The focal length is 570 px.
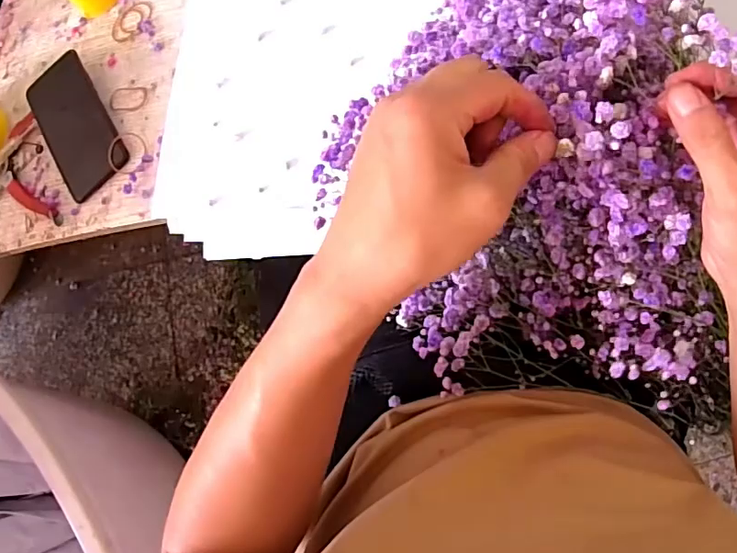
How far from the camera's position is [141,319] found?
1.183 m

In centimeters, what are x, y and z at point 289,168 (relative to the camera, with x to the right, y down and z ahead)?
(-7.2, -9.5, 49.4)

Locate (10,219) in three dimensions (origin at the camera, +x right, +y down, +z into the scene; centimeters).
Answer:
(-41.8, -7.0, 55.4)

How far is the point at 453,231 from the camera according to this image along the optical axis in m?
0.237

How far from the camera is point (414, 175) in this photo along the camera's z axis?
0.233 metres

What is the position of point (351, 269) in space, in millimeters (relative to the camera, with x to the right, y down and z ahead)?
(-8, -3, 249)

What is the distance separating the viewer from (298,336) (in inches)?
10.32

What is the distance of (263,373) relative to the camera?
0.895 ft

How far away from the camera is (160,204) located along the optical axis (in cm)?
51.6

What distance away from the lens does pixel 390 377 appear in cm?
41.6

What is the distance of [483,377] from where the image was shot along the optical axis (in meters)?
0.381

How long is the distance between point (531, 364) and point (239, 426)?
8.29 inches

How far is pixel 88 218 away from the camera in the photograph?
1.746 feet
